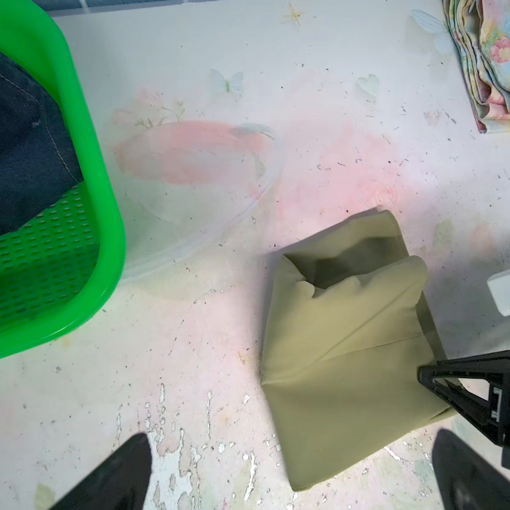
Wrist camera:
> Suppose a hand presses on the camera-view right side of the olive-khaki skirt at (333,344) and shoves it sideways; will the olive-khaki skirt at (333,344) go away from the gripper or toward the gripper?
Toward the gripper
> If the robot was trying to centre the olive-khaki skirt at (333,344), did its aim overshoot to the right?
No
